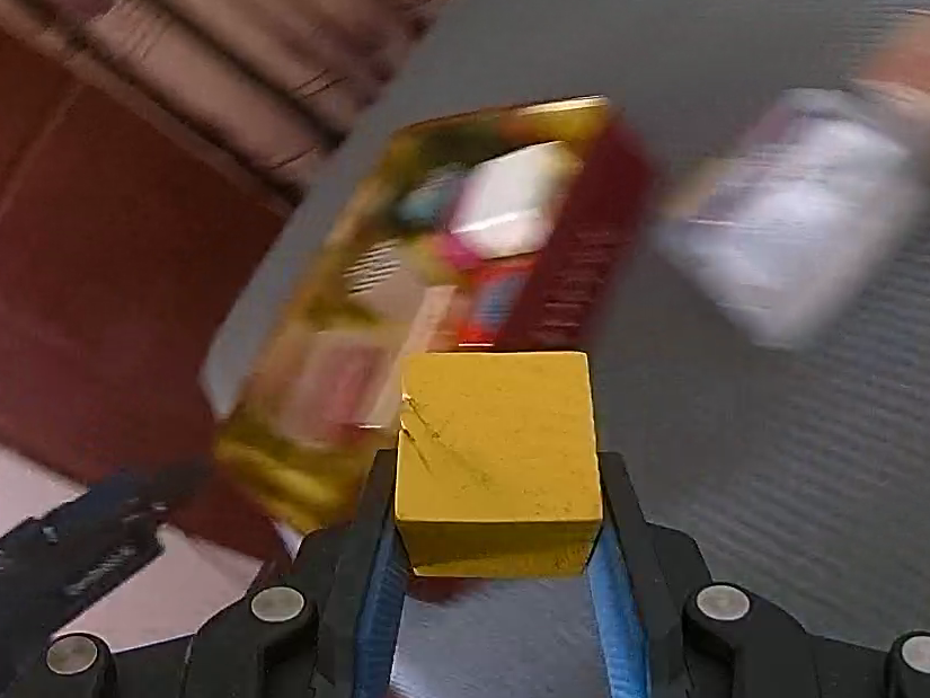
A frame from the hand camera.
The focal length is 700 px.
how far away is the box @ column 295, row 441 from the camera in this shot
That's 35.9 cm.
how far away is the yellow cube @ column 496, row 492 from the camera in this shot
That's 9.8 cm.
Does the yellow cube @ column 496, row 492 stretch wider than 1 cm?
yep
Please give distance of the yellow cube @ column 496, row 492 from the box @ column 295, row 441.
Somewhere around 28.6 cm.
